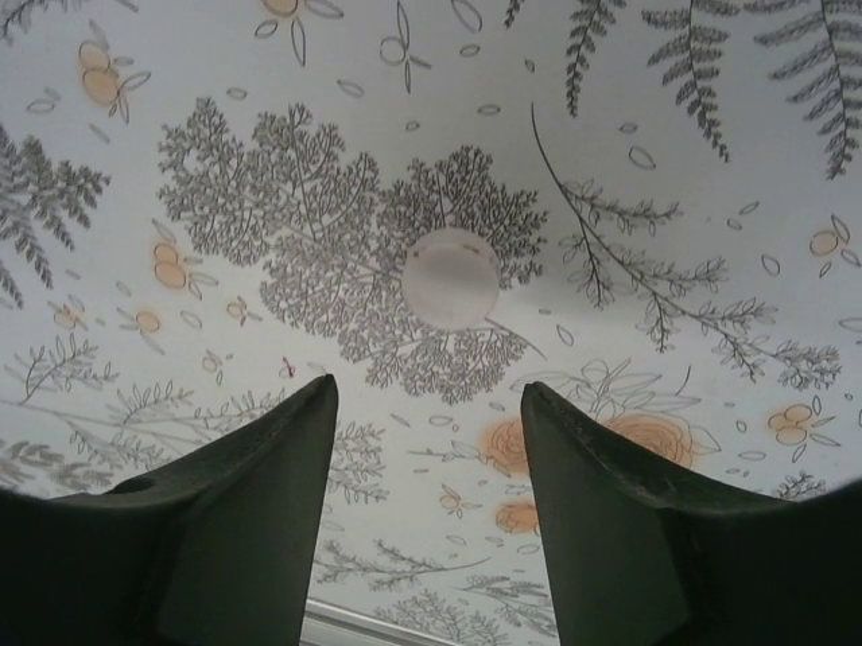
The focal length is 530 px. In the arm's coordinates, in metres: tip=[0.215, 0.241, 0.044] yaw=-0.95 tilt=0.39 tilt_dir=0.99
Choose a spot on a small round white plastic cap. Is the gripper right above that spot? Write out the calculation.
Small round white plastic cap: pixel (451, 276)
Where the gripper would land: (443, 329)
Offset right in the image: about 0.002 m
Offset up in the image: about 0.020 m
Image right, in the arm's axes = (cos(yaw), sin(yaw)) = (cos(-0.95), sin(-0.95)) = (0.582, -0.813)
Image up, in the arm's axes = (-sin(yaw), cos(yaw)) = (0.813, 0.582)
Move = offset right * image right + offset up * image up = 0.002 * (0.582, -0.813) + 0.020 * (0.813, 0.582) = (0.017, 0.010) m
Goal = tip + move = (0.215, 0.241) + (0.017, 0.010) = (0.232, 0.251) m
Length of the move = sqrt(0.017^2 + 0.010^2) = 0.01972 m
Lined up (within 0.02 m)? 0.01972 < 0.02, so yes
